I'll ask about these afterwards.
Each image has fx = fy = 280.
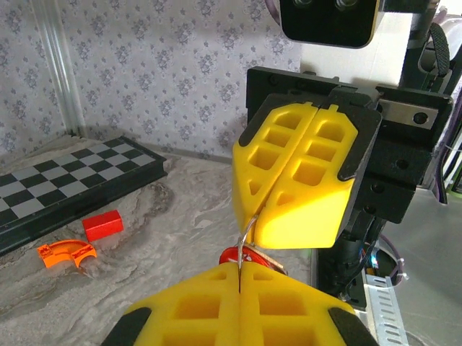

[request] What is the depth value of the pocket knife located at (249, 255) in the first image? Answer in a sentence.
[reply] The distance between the camera and the pocket knife located at (249, 255) in the first image comes out to 10.5 cm.
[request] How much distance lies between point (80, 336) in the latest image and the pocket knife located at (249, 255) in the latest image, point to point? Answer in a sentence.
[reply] distance from point (80, 336) in the latest image to the pocket knife located at (249, 255) in the latest image is roughly 36.1 cm
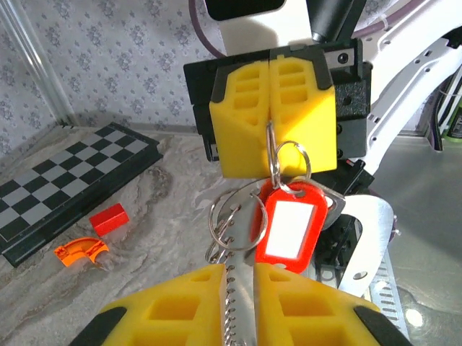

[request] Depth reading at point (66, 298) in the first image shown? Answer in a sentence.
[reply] Seen from the camera, point (66, 298) in the first image shown lies at a depth of 39.2 cm.
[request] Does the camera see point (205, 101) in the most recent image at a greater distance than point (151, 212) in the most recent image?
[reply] no
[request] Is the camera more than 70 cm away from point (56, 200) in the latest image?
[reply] no
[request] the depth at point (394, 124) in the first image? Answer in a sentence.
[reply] Point (394, 124) in the first image lies at roughly 14.1 cm from the camera.
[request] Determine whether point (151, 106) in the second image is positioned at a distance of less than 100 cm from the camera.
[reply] yes
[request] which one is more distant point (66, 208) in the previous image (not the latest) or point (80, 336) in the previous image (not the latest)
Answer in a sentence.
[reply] Of point (66, 208) in the previous image (not the latest) and point (80, 336) in the previous image (not the latest), the more remote from the camera is point (66, 208) in the previous image (not the latest).
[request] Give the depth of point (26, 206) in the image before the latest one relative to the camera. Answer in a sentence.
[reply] Measured from the camera, point (26, 206) in the image before the latest one is 48.7 cm away.
